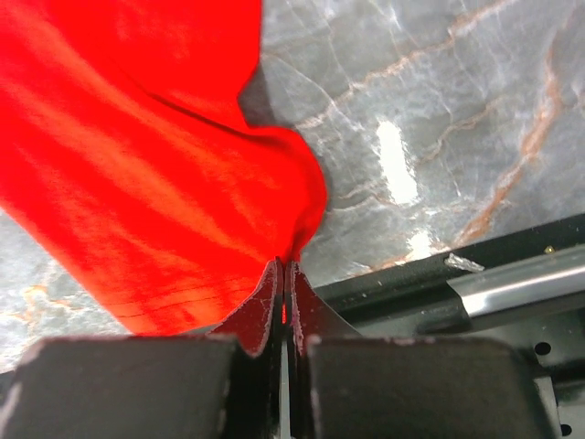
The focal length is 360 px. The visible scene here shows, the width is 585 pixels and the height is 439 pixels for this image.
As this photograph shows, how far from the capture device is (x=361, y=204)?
6.07 inches

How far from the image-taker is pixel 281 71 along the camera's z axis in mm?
147

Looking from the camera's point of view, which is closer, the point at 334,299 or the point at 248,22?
the point at 248,22

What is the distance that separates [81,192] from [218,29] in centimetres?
9.8

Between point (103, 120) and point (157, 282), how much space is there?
0.258 feet

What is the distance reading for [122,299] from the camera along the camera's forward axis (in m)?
0.178

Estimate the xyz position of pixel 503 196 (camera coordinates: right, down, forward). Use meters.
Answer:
(0.087, -0.010, 0.145)

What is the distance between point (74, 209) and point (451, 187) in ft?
0.564

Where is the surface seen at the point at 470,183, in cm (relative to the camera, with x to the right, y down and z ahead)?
(7.4, -1.5, 14.6)

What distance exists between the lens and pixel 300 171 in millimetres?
152

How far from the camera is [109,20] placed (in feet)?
0.489

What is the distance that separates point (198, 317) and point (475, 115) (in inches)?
6.03

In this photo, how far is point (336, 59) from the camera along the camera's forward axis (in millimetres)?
143

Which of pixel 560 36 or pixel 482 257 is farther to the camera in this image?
pixel 482 257

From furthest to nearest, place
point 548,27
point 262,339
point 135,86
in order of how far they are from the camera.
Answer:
point 135,86 > point 548,27 > point 262,339

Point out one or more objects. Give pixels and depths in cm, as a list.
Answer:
- black rail (455, 273): 16.9 cm
- red cloth (138, 137): 15.8 cm

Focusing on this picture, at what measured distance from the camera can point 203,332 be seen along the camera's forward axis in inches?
7.02

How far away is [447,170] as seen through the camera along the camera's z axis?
146 mm
